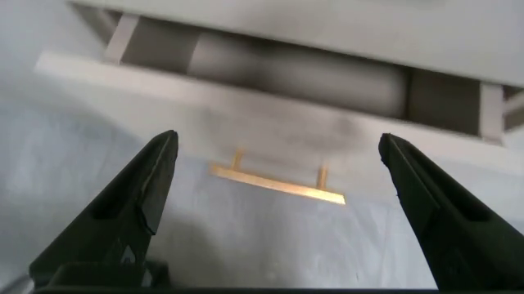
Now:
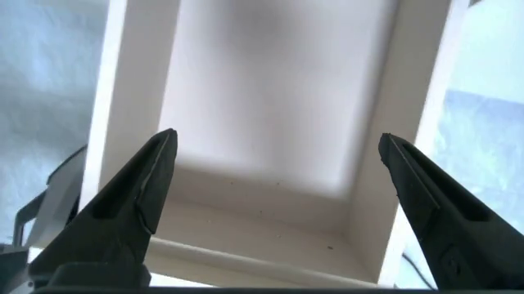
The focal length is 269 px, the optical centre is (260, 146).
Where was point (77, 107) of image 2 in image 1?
[52, 212]
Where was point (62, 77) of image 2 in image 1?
[47, 180]
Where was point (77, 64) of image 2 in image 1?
[66, 166]
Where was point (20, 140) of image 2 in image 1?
out of view
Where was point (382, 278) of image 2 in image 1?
out of view
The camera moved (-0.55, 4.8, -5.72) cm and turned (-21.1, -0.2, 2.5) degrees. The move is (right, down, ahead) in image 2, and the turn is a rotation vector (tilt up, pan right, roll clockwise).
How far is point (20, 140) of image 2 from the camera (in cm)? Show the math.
Same point in image 1: out of view, so can't triangulate
Depth ~ 80.5 cm
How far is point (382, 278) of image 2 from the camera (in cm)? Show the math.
Same point in image 1: out of view, so can't triangulate
Depth ~ 27.1 cm
